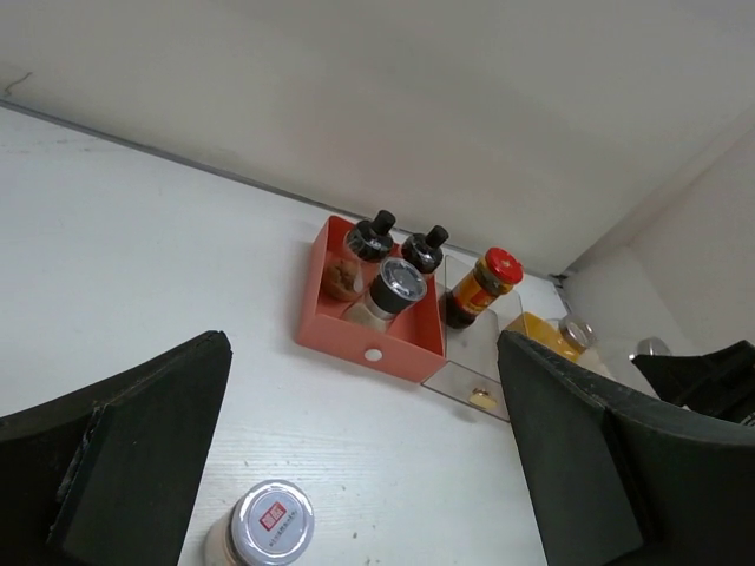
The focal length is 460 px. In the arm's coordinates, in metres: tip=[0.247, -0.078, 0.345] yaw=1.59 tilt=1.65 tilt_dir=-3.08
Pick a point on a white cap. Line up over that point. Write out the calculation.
White cap: at (274, 518)
Going straight down, the gripper lands: below the image
Gap right in the image ≈ 0.054 m
Gap up in the image ≈ 0.022 m
Image right, in the arm's axes = (cos(yaw), sin(yaw)) = (cos(1.59), sin(1.59)) = (-0.019, 1.000)
Image up, in the arm's axes = (-sin(yaw), cos(yaw)) = (-1.000, -0.019)
Move = gap right * image right + gap up * image up = 0.054 * (-0.019, 1.000) + 0.022 * (-1.000, -0.019) = (-0.023, 0.054) m
Goal = tip + move = (0.247, -0.078) + (-0.023, 0.054) = (0.224, -0.024) m
Length of the move = sqrt((-0.023)^2 + 0.054^2) = 0.059 m
Lined up already (within 0.02 m)? 0.059 >= 0.02, so no
